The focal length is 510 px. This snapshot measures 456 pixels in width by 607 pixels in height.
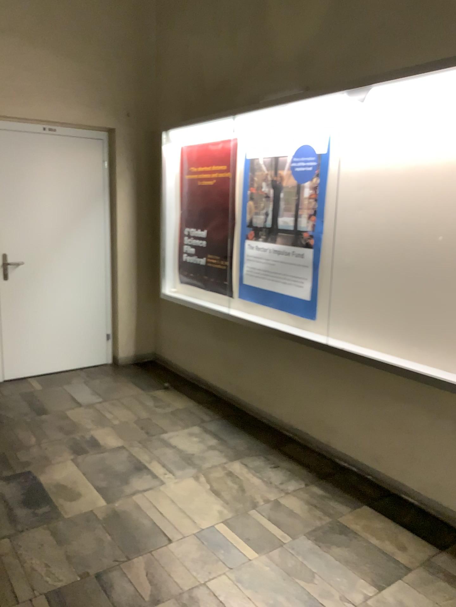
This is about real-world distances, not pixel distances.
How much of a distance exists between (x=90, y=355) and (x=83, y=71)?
2.55 meters

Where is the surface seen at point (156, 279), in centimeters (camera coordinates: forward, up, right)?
(493, 16, -68)

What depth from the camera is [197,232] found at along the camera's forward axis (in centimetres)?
420

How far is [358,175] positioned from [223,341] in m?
1.80

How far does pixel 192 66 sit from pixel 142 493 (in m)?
3.25

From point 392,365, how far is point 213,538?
126 cm

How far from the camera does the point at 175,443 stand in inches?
132

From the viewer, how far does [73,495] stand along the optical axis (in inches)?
108

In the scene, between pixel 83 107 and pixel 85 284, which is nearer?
pixel 83 107

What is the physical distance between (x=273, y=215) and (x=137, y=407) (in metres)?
1.80

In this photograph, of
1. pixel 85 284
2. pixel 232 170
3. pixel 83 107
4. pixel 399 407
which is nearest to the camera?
pixel 399 407

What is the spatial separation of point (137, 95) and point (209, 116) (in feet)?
3.24

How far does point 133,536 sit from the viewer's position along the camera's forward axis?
242 cm

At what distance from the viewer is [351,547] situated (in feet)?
7.76

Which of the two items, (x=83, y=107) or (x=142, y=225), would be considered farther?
(x=142, y=225)

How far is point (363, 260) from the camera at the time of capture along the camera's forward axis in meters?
2.83

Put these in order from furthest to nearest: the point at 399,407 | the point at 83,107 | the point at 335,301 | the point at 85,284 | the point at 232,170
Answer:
the point at 85,284 > the point at 83,107 > the point at 232,170 > the point at 335,301 > the point at 399,407

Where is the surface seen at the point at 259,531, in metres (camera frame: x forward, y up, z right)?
(2.47, -1.14, 0.15)

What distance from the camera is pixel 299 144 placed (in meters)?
3.14

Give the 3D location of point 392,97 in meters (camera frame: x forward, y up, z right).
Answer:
(2.54, 1.00, 0.82)

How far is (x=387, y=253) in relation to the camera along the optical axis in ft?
8.85

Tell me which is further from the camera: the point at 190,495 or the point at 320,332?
the point at 320,332

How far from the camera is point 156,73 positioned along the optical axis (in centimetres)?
460
